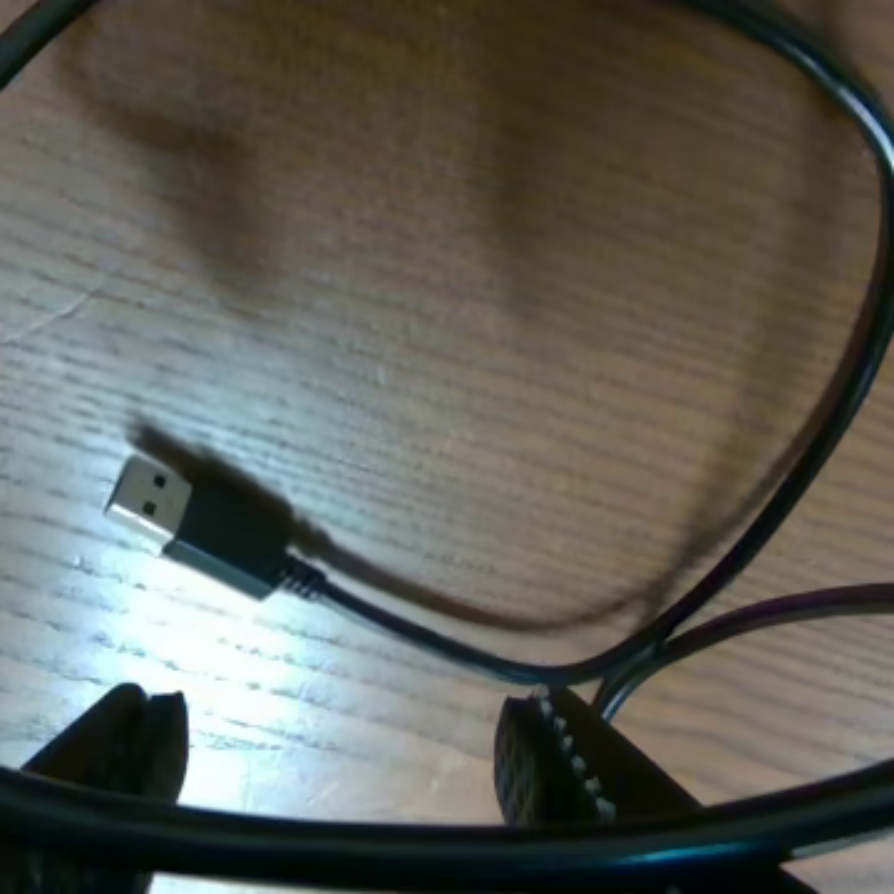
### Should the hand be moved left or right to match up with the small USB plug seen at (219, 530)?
left

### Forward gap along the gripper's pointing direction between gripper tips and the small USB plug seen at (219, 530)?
~53 millimetres

